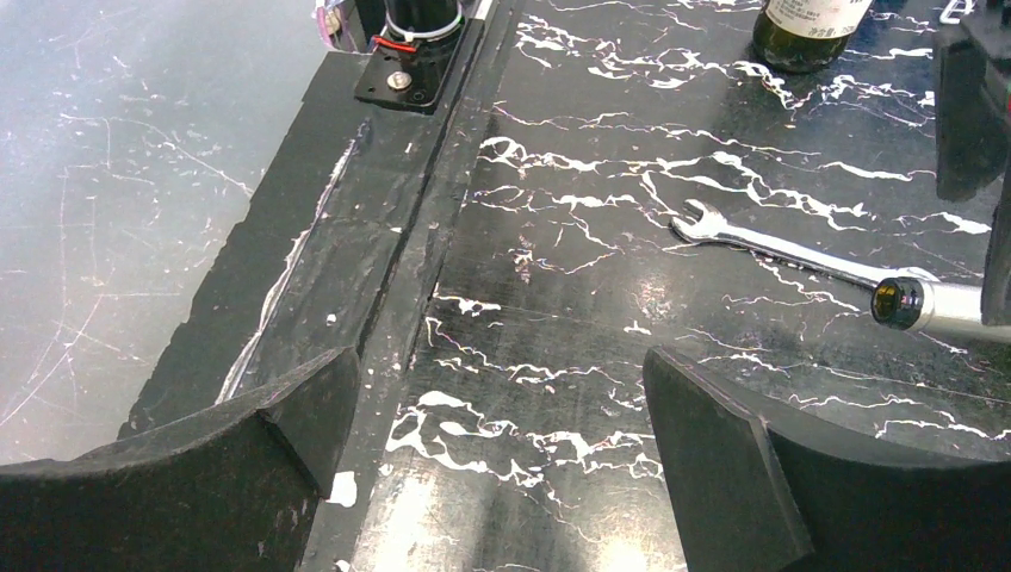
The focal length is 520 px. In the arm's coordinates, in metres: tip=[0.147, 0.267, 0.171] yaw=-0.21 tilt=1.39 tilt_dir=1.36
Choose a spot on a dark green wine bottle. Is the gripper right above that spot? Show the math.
Dark green wine bottle: pixel (805, 29)
Spot straight below the gripper: (502, 466)
Gap right in the image ≈ 0.234 m
Gap up in the image ≈ 0.306 m
Image right, in the arm's axes = (cos(yaw), sin(yaw)) = (cos(-0.21), sin(-0.21)) = (0.978, -0.208)
Image up, in the arm's axes = (-sin(yaw), cos(yaw)) = (0.208, 0.978)
Move = gap right * image right + gap up * image up = 0.234 * (0.978, -0.208) + 0.306 * (0.208, 0.978) = (0.292, 0.251) m
Goal = tip + move = (0.147, 0.267) + (0.292, 0.251) = (0.439, 0.518) m
Length of the move = sqrt(0.292^2 + 0.251^2) = 0.385 m
Lined up (within 0.02 m)? 0.385 >= 0.02, so no
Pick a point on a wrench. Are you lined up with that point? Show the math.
Wrench: pixel (711, 229)
Spot straight below the gripper: (502, 466)
Gap right in the image ≈ 0.144 m
Gap up in the image ≈ 0.151 m
Image right, in the arm's axes = (cos(yaw), sin(yaw)) = (cos(-0.21), sin(-0.21)) = (0.978, -0.208)
Image up, in the arm's axes = (-sin(yaw), cos(yaw)) = (0.208, 0.978)
Move = gap right * image right + gap up * image up = 0.144 * (0.978, -0.208) + 0.151 * (0.208, 0.978) = (0.172, 0.118) m
Goal = tip + move = (0.147, 0.267) + (0.172, 0.118) = (0.319, 0.385) m
Length of the move = sqrt(0.172^2 + 0.118^2) = 0.209 m
Lined up (within 0.02 m)? 0.209 >= 0.02, so no
